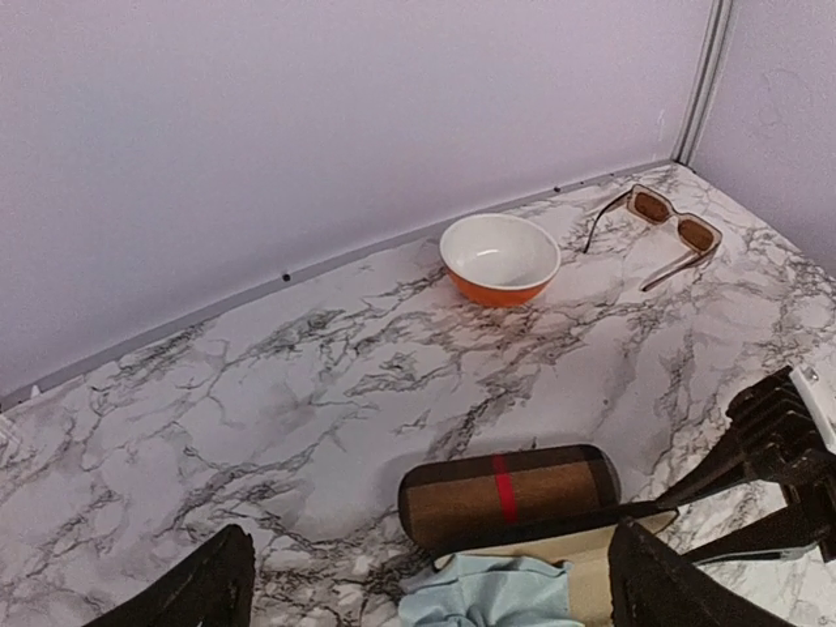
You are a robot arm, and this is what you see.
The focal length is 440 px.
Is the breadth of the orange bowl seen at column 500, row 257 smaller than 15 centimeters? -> yes
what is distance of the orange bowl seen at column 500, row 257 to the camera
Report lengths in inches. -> 18.1 inches
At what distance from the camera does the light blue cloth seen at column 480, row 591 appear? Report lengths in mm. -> 247 millimeters
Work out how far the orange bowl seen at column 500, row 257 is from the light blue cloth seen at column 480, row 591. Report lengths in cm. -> 32.4 centimeters
